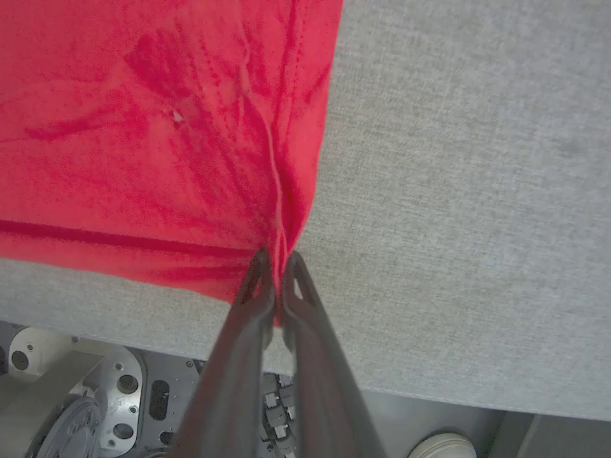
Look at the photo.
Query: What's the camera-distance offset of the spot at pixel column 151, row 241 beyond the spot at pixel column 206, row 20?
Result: 24mm
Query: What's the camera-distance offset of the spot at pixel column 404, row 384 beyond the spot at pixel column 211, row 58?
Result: 49mm
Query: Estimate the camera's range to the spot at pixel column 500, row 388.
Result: 159mm
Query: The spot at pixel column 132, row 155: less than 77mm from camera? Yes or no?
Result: no
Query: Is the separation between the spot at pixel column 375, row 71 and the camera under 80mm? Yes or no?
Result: no
